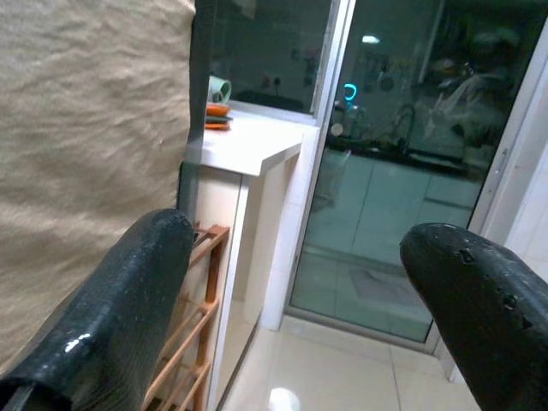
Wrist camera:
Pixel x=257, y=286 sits 1028 mm from the camera.
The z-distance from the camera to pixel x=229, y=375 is 922 mm.
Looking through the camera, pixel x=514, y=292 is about 62 mm away.
